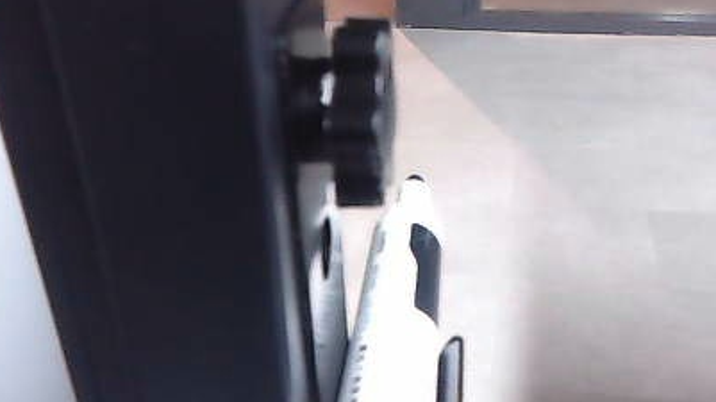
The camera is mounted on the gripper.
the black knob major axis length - 2.3 cm.
